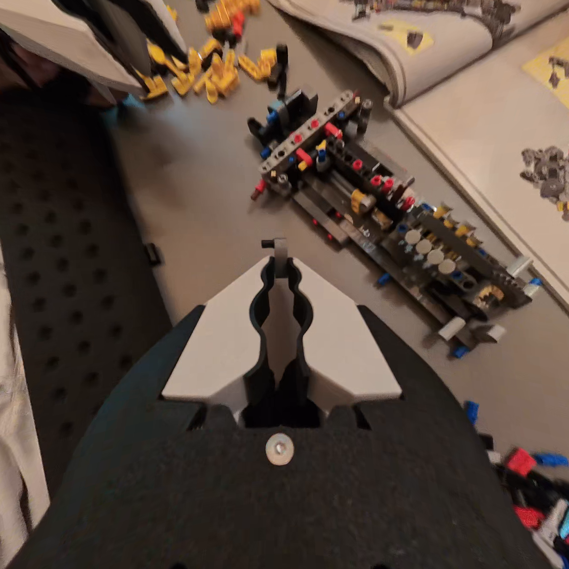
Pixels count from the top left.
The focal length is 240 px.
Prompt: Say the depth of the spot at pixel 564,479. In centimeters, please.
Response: Approximately 13.7 centimeters.

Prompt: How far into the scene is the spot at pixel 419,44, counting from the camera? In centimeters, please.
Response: 17.3 centimeters, roughly.

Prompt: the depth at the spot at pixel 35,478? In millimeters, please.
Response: Roughly 170 millimeters from the viewpoint.

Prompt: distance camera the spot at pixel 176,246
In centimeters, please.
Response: Close to 19.1 centimeters.

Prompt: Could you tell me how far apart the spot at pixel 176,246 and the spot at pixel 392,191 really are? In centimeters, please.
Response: Roughly 16.1 centimeters.

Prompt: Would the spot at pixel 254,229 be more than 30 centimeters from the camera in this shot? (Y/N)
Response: N.

